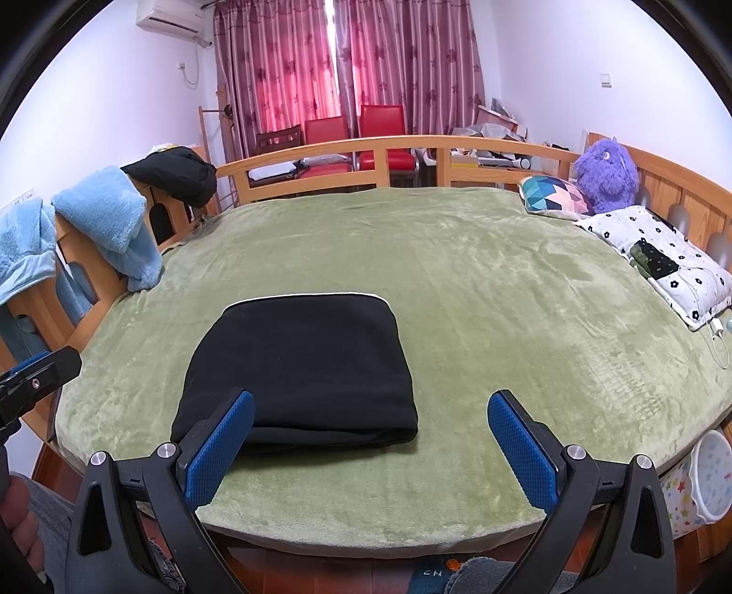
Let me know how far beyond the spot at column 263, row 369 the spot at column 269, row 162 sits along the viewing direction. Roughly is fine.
730 mm, approximately.
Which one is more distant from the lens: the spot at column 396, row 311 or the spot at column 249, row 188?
The spot at column 249, row 188 is the farther one.
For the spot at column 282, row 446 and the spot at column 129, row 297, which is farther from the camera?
That's the spot at column 129, row 297.
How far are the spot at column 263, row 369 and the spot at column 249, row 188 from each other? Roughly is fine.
Estimated: 1127 mm.
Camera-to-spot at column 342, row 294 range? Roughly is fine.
About 441 mm from the camera.
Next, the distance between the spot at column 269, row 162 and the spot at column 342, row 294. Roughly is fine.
It's about 982 mm.
